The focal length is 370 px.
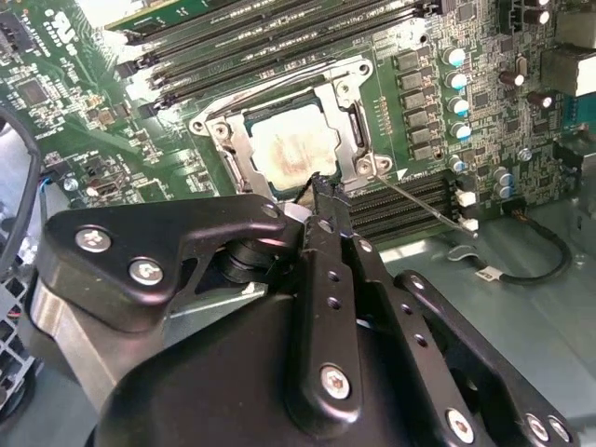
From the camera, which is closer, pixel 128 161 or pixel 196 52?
pixel 196 52

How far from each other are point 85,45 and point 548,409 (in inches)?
9.04

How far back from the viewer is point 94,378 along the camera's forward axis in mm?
63

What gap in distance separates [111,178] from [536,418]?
0.221 m

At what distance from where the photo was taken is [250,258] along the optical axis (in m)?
0.109

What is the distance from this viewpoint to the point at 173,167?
216 mm

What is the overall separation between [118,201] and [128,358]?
186 millimetres

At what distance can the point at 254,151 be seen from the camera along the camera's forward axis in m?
0.205

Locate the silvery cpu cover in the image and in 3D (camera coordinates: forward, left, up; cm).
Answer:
(232, 153), at (20.7, 3.6, 3.8)

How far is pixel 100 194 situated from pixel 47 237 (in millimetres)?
160

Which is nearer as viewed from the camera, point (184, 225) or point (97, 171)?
point (184, 225)

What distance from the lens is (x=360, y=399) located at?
6.2cm

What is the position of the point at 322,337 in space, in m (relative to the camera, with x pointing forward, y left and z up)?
(0.070, -0.005, -0.022)

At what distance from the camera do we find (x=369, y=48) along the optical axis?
0.185m

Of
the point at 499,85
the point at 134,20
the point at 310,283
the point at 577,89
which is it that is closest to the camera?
the point at 310,283

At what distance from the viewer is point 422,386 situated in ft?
0.227

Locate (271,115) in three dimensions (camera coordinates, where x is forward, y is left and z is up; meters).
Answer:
(0.195, 0.013, 0.056)

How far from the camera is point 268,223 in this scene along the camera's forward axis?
4.39 inches
